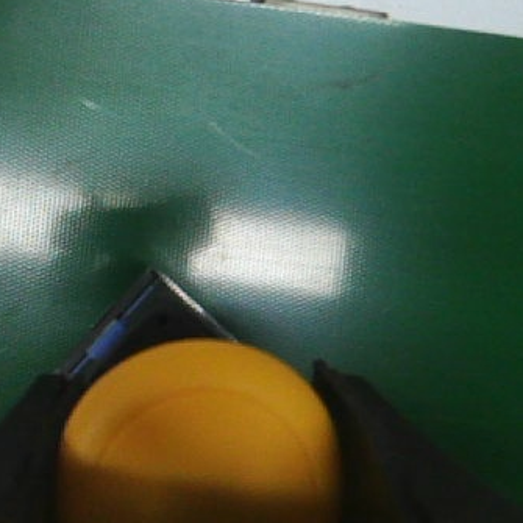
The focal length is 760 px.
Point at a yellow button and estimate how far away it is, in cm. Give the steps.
Position in the image: (197, 497)
Opposite edges: (60, 490), (337, 490)
Apparent size = 337 − 60 = 277 px
Actual size ≈ 3.8 cm
Depth = focal length × actual size / apparent size = 760 × 3.8 / 277 = 10.4 cm
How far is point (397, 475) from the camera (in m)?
0.089
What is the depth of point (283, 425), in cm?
10.4
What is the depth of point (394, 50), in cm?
18.9
